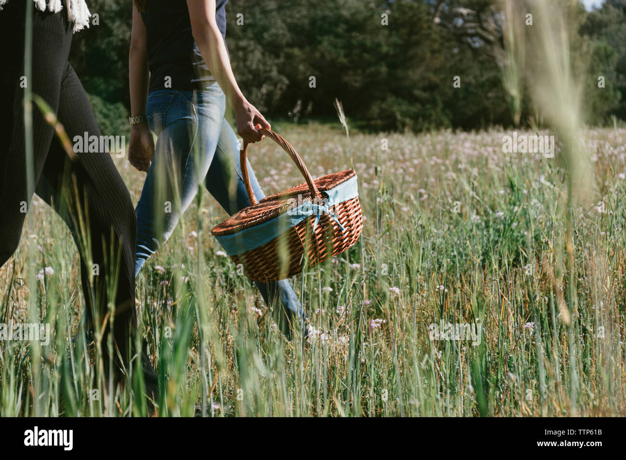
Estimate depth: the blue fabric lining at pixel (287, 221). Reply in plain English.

Depth: 7.0 feet.

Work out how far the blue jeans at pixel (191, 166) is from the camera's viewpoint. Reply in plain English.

I'd estimate 7.5 feet.

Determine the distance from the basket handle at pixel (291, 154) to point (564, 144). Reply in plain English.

I get 2.6 feet.

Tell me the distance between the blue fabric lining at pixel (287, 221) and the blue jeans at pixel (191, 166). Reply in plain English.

Close to 1.2 feet.

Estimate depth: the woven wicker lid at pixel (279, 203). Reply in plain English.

7.6 feet, roughly.

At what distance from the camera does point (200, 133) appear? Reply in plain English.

The camera is 7.4 feet from point (200, 133).

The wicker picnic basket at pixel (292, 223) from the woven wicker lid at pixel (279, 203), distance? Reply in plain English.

0.7 feet or so.

